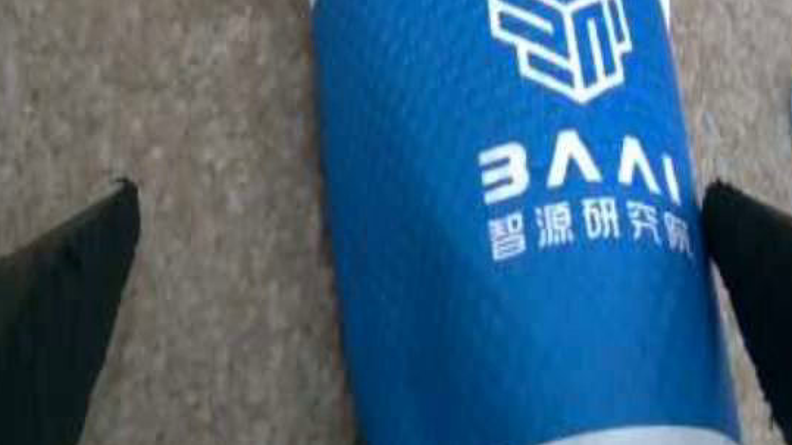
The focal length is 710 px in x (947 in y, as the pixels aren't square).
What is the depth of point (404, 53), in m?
0.134
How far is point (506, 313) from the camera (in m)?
0.116
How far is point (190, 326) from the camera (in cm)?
13.7
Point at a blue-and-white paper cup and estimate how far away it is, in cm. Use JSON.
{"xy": [541, 381], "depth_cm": 11.2}
